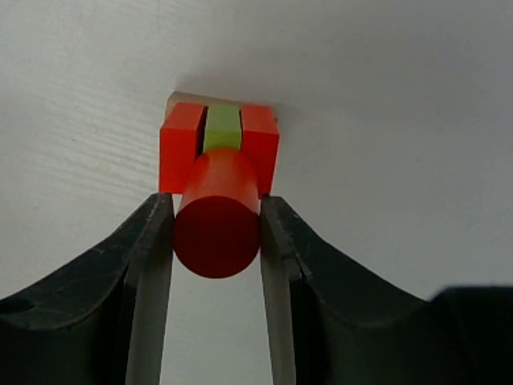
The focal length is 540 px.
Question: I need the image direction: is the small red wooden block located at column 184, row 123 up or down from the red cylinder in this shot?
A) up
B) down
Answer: A

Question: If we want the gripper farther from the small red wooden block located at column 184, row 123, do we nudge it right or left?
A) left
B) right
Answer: B

